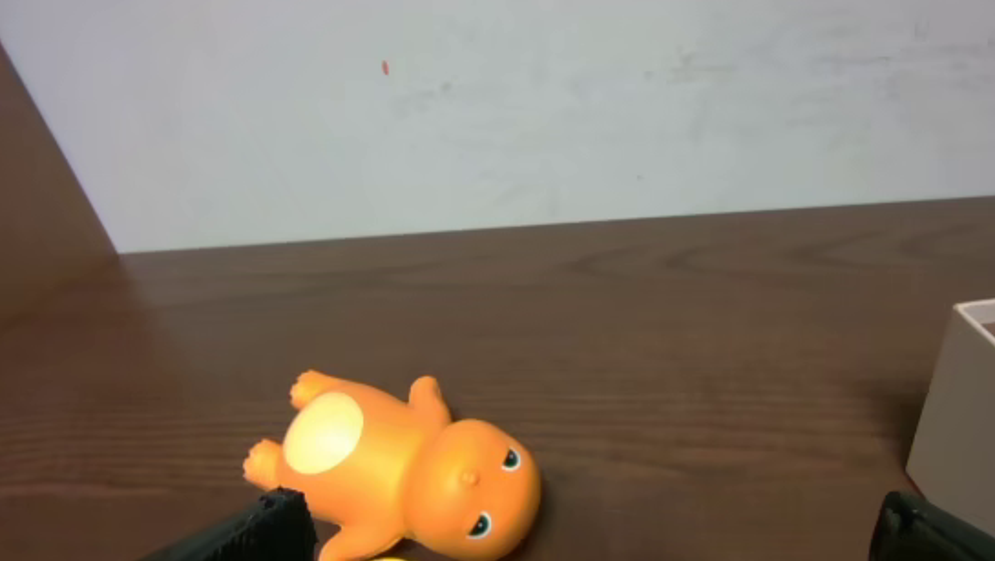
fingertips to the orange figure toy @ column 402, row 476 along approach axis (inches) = 5.3
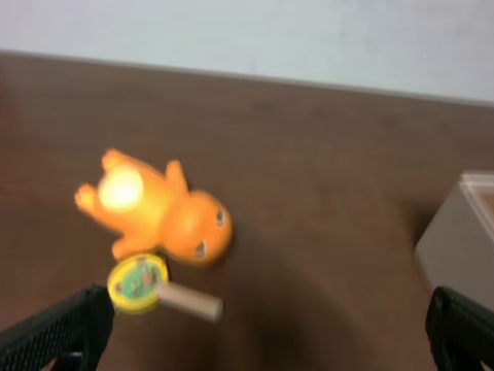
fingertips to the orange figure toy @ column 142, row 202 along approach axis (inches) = 7.0
